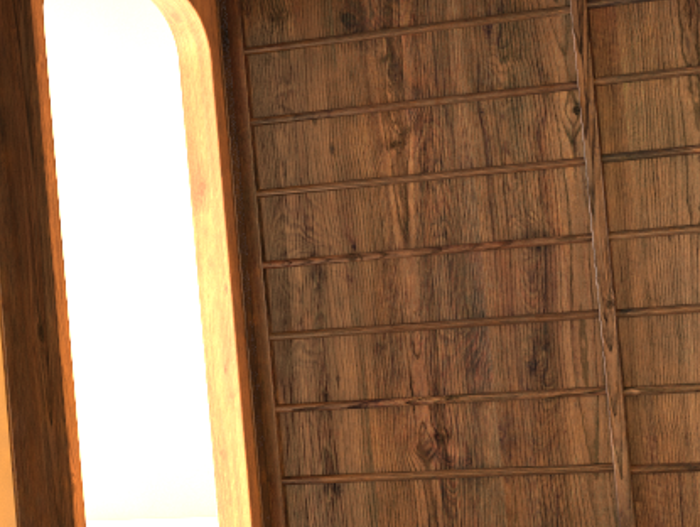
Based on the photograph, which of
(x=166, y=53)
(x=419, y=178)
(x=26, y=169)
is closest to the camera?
(x=26, y=169)

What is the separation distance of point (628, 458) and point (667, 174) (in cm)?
70

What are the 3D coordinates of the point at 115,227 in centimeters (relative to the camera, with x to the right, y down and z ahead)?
(-114, -18, 723)

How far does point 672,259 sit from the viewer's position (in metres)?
3.67

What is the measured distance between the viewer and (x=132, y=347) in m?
7.24

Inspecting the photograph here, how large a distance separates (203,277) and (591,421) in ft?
3.48

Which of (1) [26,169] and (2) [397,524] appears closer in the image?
(1) [26,169]

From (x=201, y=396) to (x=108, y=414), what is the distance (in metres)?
0.49

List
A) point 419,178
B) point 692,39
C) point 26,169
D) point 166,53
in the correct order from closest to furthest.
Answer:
point 26,169 → point 692,39 → point 419,178 → point 166,53

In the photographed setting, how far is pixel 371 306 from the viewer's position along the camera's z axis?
12.9 ft

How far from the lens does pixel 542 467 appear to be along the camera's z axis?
382 centimetres

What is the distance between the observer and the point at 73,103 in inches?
286

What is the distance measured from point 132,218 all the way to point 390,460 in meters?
3.54

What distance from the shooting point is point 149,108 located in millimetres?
7159

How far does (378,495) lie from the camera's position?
395 cm

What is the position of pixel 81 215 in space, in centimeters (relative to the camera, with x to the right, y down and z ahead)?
(-131, -24, 728)

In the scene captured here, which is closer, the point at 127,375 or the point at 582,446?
the point at 582,446

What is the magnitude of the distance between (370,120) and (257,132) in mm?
316

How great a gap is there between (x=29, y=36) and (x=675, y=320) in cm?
172

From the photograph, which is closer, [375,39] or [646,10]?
[646,10]

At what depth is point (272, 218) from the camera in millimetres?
4005

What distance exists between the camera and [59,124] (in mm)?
7296

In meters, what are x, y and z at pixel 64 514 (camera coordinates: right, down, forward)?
(-0.55, 0.48, 2.92)
